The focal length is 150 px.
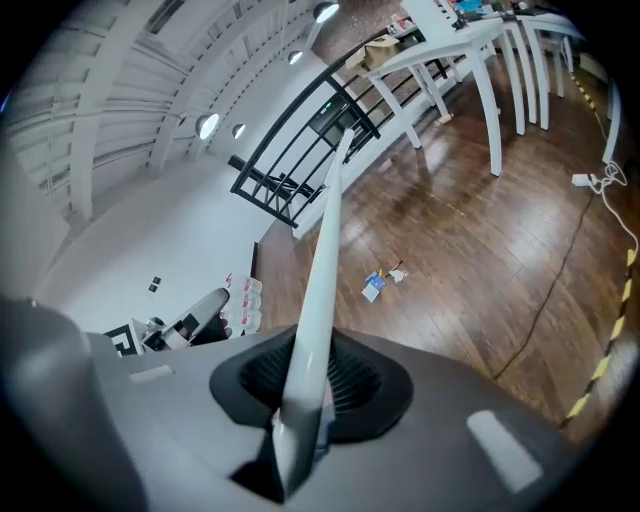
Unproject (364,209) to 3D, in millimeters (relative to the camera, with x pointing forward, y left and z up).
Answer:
(1259, -421, 372)

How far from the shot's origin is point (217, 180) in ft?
12.446

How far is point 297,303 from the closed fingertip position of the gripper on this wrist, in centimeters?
138.1

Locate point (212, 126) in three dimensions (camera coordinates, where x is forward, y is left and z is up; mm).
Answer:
(1885, 1844, 2231)

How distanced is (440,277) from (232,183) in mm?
5517

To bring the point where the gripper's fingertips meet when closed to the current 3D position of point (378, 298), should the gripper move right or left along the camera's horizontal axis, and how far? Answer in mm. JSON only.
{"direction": "right", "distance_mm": 382}

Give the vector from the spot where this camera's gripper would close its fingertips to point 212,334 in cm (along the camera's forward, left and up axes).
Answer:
(7.4, 14.6, -6.9)

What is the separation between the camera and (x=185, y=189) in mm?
2611

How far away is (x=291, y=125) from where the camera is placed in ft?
14.717

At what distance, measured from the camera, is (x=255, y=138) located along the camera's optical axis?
4.590 m

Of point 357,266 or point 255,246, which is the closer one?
point 357,266

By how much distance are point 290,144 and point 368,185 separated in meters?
0.858

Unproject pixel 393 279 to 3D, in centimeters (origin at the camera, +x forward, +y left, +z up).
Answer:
(82.9, -45.7, -16.4)

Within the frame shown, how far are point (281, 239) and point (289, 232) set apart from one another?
0.221 m

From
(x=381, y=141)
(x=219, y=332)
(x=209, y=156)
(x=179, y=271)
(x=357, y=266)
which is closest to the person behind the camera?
(x=219, y=332)

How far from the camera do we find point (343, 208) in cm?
149.2

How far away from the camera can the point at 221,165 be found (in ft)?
15.157

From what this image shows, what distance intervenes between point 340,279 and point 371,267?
0.269 m

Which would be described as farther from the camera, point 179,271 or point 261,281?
point 261,281

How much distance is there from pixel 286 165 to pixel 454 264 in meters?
6.151

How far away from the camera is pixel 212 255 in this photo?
7.284ft

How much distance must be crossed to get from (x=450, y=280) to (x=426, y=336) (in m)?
0.296

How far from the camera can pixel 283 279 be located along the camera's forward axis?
179.3 centimetres

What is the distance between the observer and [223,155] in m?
4.675

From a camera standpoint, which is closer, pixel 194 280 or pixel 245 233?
pixel 194 280

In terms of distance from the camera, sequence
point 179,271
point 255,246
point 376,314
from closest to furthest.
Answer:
point 376,314
point 179,271
point 255,246

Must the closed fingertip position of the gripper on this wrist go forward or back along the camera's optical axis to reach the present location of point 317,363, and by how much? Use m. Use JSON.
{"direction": "back", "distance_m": 0.025}
